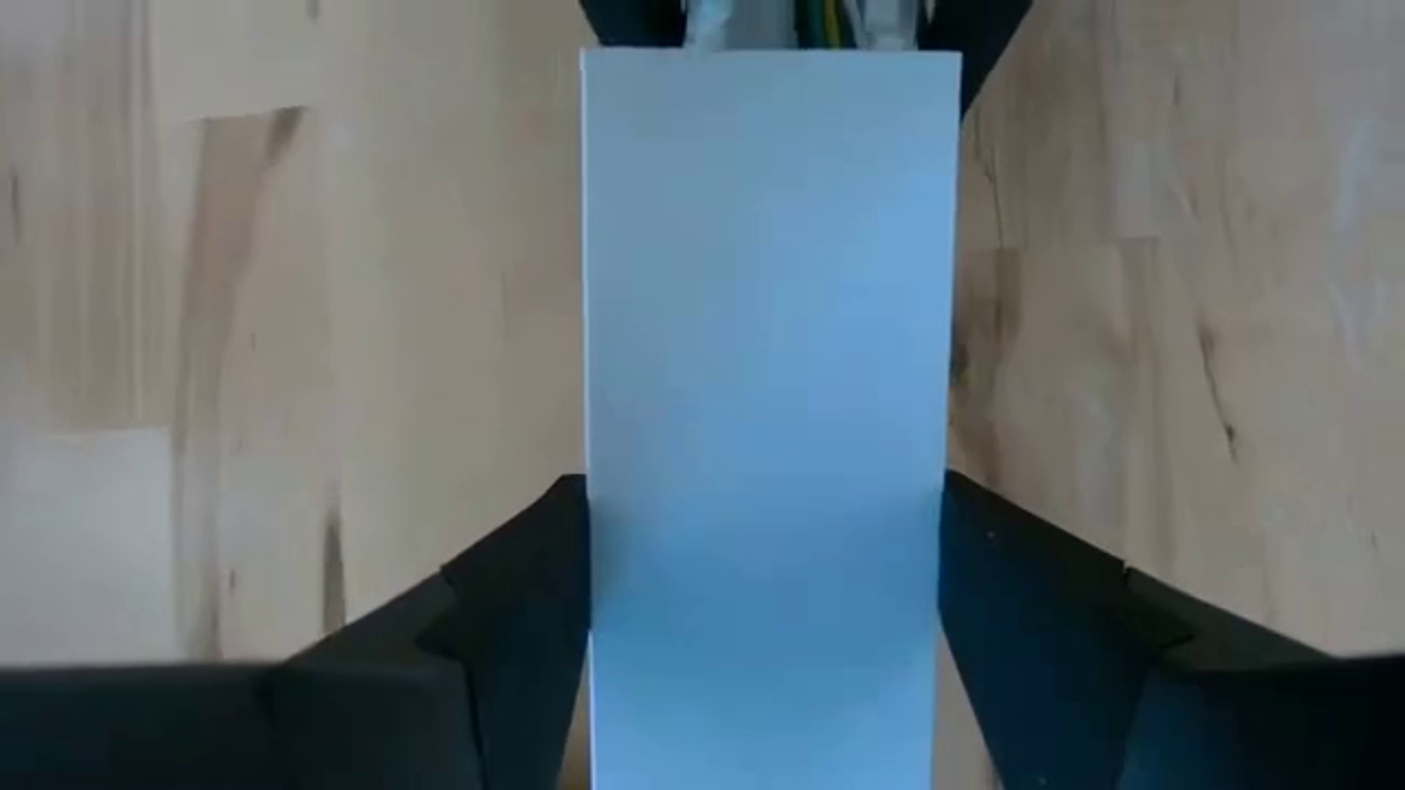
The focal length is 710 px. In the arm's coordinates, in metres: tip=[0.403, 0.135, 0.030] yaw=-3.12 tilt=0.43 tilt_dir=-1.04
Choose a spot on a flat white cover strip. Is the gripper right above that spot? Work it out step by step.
Flat white cover strip: at (767, 396)
Going straight down, the gripper lands at: (769, 516)
Error right in the image ≈ 0.001 m
Error up in the image ≈ 0.018 m
Image right, in the arm's axes = (cos(yaw), sin(yaw)) = (cos(-3.12), sin(-3.12)) = (-1.000, -0.022)
Image up, in the arm's axes = (-sin(yaw), cos(yaw)) = (0.022, -1.000)
Move = error right * image right + error up * image up = 0.001 * (-1.000, -0.022) + 0.018 * (0.022, -1.000) = (-0.001, -0.018) m
Target = tip + move = (0.403, 0.135) + (-0.001, -0.018) = (0.402, 0.117) m
Length of the move = sqrt((-0.001)^2 + (-0.018)^2) = 0.018 m
Lined up (within 0.02 m)? 0.018 < 0.02, so yes
